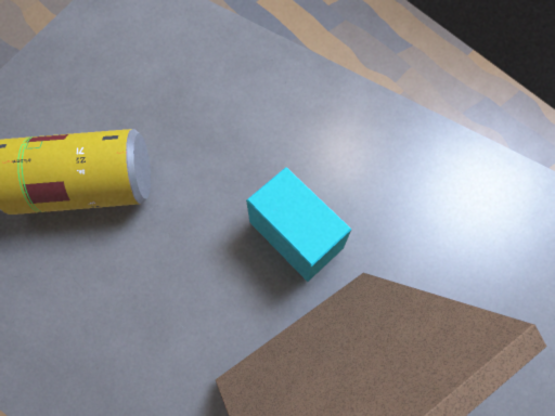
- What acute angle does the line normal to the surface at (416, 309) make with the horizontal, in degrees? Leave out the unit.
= 27
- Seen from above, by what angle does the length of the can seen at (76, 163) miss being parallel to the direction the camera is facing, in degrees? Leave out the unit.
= 85
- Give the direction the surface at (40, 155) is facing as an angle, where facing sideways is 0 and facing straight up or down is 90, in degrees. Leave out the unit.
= 90
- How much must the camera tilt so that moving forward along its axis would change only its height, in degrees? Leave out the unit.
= 22
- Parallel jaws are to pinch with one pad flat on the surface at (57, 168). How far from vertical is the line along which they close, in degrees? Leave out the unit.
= 22
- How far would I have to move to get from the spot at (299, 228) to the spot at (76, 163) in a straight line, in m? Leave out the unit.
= 0.189
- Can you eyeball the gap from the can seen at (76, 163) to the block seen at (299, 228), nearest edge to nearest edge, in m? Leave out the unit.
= 0.092
